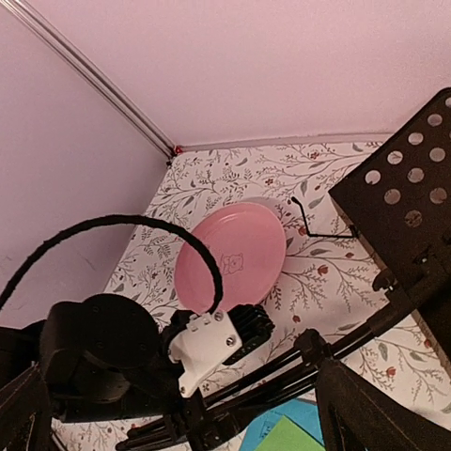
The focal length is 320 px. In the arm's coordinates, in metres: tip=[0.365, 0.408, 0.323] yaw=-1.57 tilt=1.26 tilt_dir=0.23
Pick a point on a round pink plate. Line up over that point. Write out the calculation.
Round pink plate: pixel (241, 234)
Going straight down, the gripper lands at: (347, 419)
Error right in the picture ≈ -0.088 m
Error up in the picture ≈ 0.310 m
Picture right, in the arm's axes = (cos(yaw), sin(yaw)) = (cos(-1.57), sin(-1.57)) = (0.001, -1.000)
Picture up, in the arm's axes = (-sin(yaw), cos(yaw)) = (1.000, 0.001)
Move = error right * picture right + error up * picture up = -0.088 * (0.001, -1.000) + 0.310 * (1.000, 0.001) = (0.310, 0.088) m
Target = tip + move = (0.365, 0.408) + (0.310, 0.088) = (0.675, 0.496) m
Length of the move = sqrt(0.310^2 + 0.088^2) = 0.322 m
Lined up before the move (within 0.02 m)? 0.322 >= 0.02, so no
